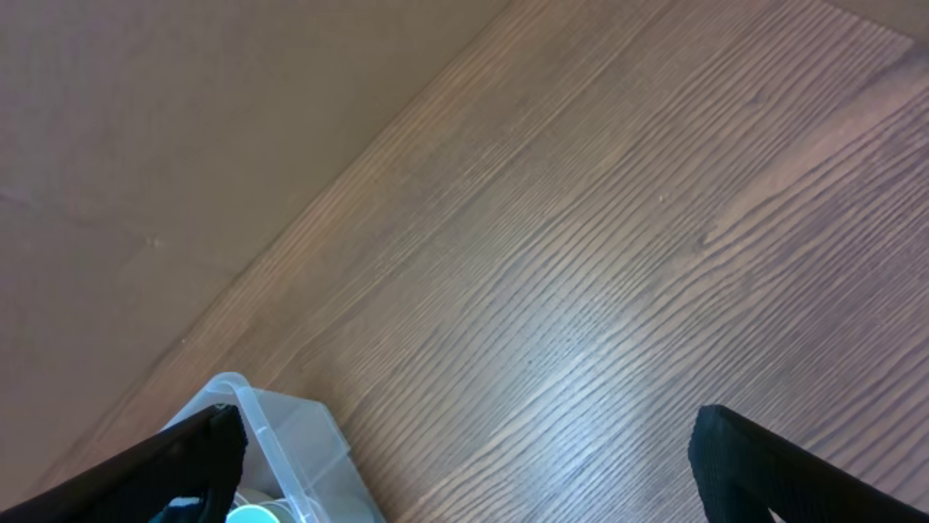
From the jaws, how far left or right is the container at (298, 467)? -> Left: 13.5 centimetres
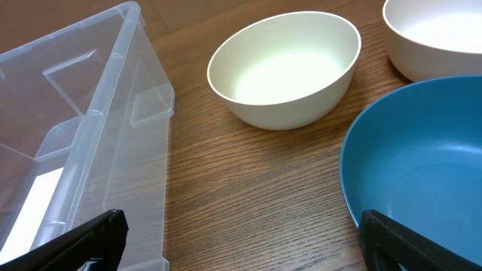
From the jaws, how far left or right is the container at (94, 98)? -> Left: 11.0 centimetres
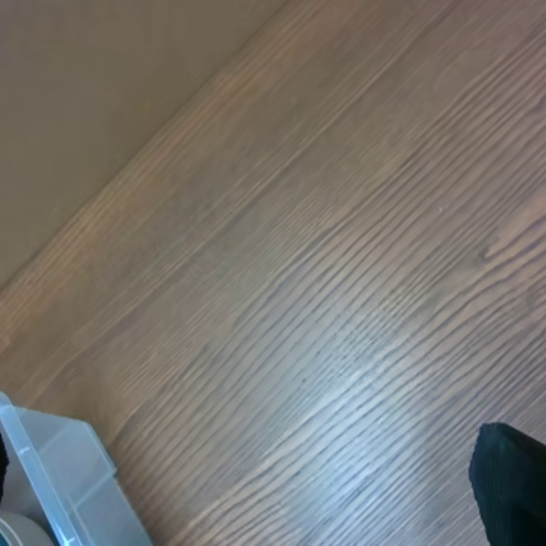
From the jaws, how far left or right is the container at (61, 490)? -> Left: 13.4 centimetres
